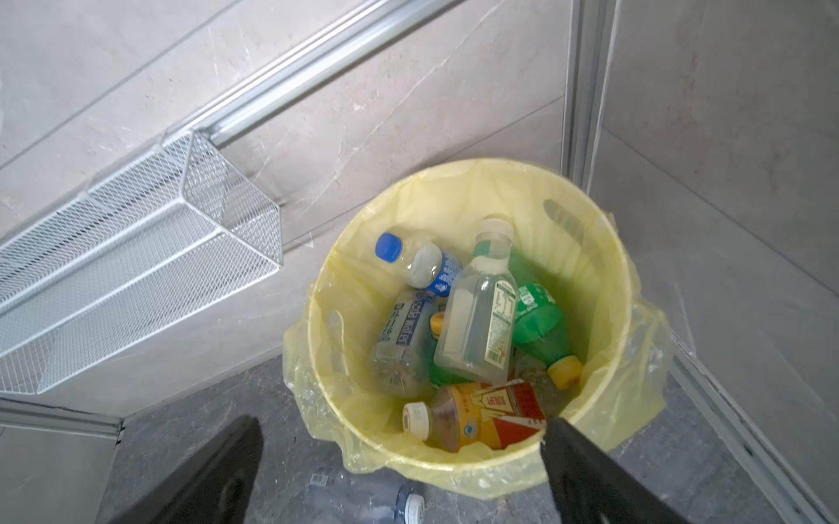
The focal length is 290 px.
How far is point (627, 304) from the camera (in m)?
0.181
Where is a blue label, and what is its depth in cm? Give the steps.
Position in the image: (441, 280)
Opposite edges: (435, 293), (453, 256)
Size in pixels = √((453 - 435)² + (293 - 256)²) = 41 px
Real size ≈ 5.0 cm
Distance = focal length · real size / size in pixels = 290 · 5.0 / 41 = 35.4 cm
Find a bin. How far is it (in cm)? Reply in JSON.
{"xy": [441, 201], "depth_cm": 34.7}
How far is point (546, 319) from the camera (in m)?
0.308
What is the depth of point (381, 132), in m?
0.386
